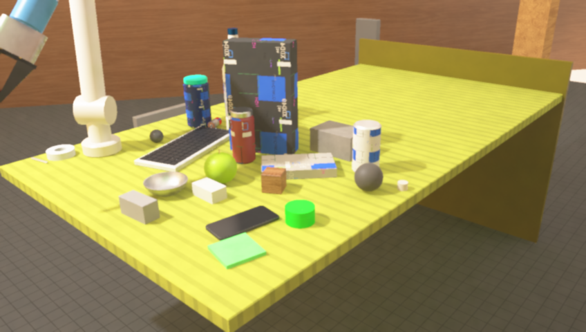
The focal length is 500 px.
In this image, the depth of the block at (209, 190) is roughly 1.1 metres.
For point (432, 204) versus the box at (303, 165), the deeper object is point (432, 204).
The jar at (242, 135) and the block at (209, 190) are 0.2 metres apart.
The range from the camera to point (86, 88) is 1.3 metres.
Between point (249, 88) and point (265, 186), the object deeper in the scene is point (249, 88).
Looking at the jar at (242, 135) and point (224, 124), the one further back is point (224, 124).
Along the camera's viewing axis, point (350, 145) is 1.3 metres out.
